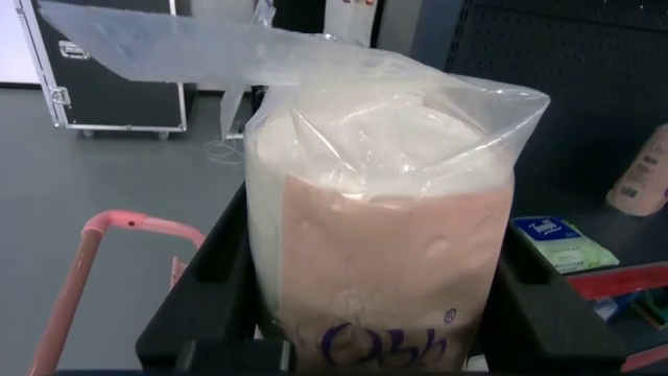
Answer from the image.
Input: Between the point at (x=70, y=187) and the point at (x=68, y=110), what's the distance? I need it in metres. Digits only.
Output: 0.58
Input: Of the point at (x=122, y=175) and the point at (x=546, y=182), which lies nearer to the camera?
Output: point at (x=546, y=182)
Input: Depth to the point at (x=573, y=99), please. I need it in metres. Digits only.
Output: 0.75
